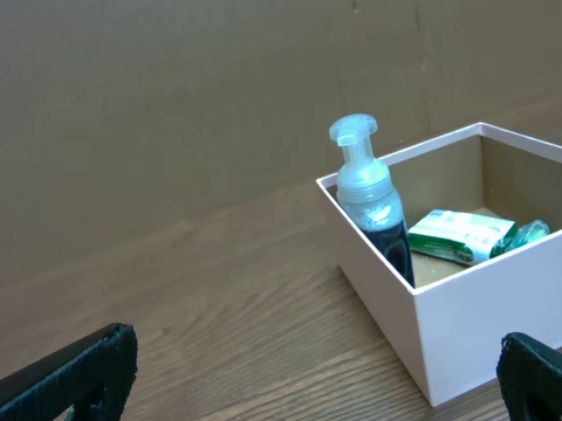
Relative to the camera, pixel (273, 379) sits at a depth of 0.304 m.
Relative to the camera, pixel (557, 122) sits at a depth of 0.546 m.
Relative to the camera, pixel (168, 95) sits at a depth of 0.541 m.
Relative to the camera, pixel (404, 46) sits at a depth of 0.572 m.
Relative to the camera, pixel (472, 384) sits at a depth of 0.237 m.
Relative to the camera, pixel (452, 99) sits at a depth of 0.627 m.
